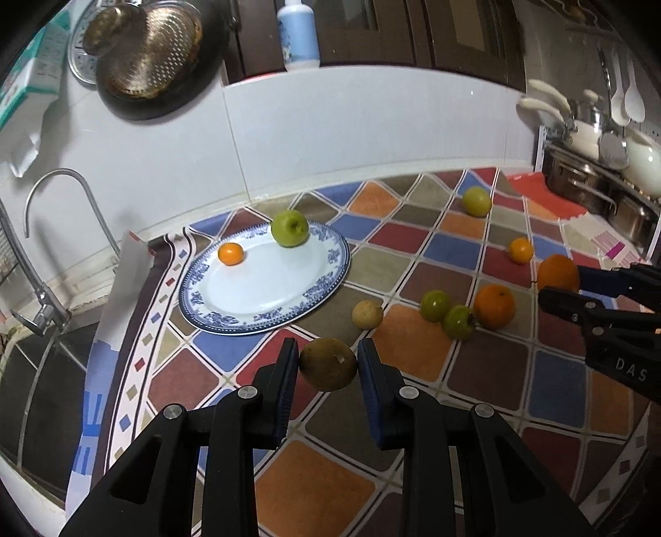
Question: Turn the image upside down: which of the pale yellow fruit near column 367, row 313 or the green apple would now appear higher?
Answer: the pale yellow fruit

Question: Does the left side of the frame lie nearer to the small orange near column 231, row 253 than the right side does?
Answer: yes

Question: Along a one-metre shelf, which could you line up fewer of, end to end: the pale yellow fruit near column 367, row 313 or the green apple?
Answer: the green apple

Question: If the robot shifts sideways to the camera's right, does it go toward or away from the small orange near column 231, row 253?
Answer: away from

Question: Once the photo is flipped left to right, which side of the frame holds the yellow-green fruit near column 476, row 201, left or right?
Answer: left

Question: Starting from the centre of the picture, which direction leads away from the yellow-green fruit near column 476, row 201, right or left?
Answer: left

